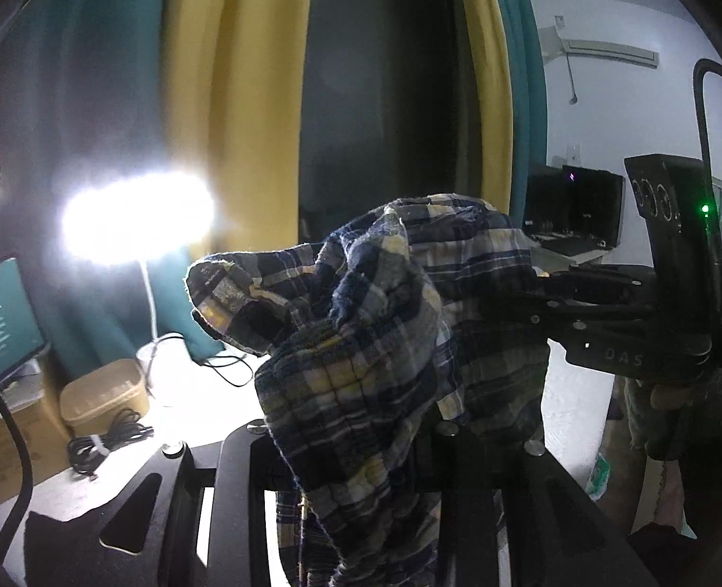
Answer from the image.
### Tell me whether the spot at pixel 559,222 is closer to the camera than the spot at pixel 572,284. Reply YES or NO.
NO

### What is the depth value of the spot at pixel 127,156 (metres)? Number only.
0.247

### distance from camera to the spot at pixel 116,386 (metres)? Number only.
0.301

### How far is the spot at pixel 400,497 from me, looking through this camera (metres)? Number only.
0.071

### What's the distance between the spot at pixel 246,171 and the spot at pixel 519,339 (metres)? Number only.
0.461

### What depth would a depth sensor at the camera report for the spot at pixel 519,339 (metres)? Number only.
0.165

